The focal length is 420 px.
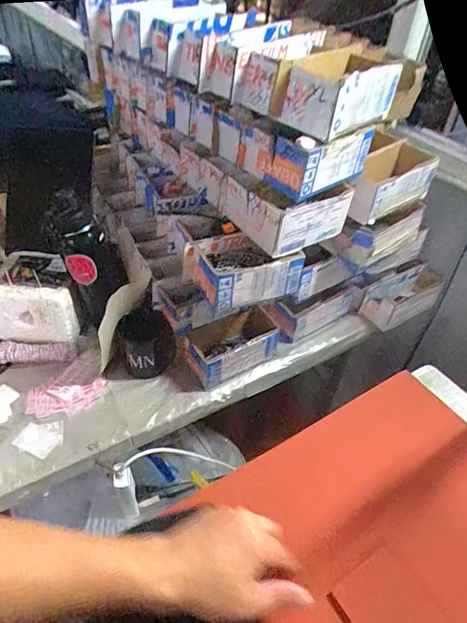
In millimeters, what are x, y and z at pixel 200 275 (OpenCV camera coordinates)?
(-52, -58, 677)

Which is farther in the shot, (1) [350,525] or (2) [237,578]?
(1) [350,525]

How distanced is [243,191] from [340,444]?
1.261 feet

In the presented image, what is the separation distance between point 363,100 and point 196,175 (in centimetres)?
29.3

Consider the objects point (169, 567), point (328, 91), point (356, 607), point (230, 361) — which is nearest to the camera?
point (169, 567)

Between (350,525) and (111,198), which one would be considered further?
(111,198)

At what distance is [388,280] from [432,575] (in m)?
0.57

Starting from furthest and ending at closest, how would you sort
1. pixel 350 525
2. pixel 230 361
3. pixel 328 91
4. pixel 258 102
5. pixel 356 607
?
pixel 230 361 > pixel 258 102 > pixel 328 91 > pixel 350 525 > pixel 356 607

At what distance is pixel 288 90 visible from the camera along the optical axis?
55.4cm

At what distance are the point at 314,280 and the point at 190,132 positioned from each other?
1.123 ft

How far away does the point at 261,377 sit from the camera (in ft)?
2.60

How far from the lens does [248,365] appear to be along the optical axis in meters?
0.77

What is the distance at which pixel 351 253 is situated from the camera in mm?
737

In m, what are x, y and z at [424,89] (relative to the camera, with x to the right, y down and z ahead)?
(0.381, -0.442, 0.845)

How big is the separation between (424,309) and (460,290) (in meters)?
0.08

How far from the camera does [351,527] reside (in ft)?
1.52

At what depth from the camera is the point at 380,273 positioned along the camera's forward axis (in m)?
0.86

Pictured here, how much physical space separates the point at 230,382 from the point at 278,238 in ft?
0.94

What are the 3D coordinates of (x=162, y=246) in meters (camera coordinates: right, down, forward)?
(-0.127, -0.116, 0.761)

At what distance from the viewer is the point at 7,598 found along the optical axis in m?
0.31

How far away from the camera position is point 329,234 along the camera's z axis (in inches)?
27.18

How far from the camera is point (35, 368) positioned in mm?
776

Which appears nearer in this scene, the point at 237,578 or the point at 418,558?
the point at 237,578
